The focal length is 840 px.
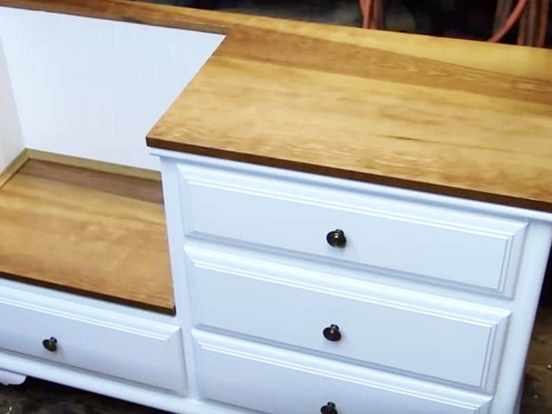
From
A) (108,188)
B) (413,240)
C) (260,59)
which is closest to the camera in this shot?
(413,240)

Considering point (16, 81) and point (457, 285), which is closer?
point (457, 285)

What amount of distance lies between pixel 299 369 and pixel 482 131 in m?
0.45

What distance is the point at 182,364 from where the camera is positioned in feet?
4.39

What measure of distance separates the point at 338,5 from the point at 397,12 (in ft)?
0.38

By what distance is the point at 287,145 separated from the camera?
3.39 ft

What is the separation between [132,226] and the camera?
55.6 inches

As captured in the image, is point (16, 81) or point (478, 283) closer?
point (478, 283)

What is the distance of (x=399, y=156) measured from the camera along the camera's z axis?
1.02 meters

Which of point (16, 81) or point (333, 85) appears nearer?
point (333, 85)

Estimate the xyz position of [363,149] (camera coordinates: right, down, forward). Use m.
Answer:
(0.11, -0.07, 1.03)

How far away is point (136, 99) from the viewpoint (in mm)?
1473

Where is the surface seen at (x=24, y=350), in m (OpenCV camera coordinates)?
(-0.43, 0.25, 1.42)

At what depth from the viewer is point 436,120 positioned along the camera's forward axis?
109 cm

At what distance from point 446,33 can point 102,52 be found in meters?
0.72

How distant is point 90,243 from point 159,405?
0.30m

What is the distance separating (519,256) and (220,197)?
0.38 meters

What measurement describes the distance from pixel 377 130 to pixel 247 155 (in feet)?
0.57

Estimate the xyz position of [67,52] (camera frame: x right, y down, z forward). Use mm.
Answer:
(-368, -274, 1462)

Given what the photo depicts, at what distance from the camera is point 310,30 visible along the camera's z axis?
51.7 inches

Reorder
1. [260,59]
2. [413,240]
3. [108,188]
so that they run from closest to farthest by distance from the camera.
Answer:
[413,240] < [260,59] < [108,188]

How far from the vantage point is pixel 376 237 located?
105 centimetres

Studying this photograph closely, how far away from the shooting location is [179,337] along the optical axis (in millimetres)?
1294
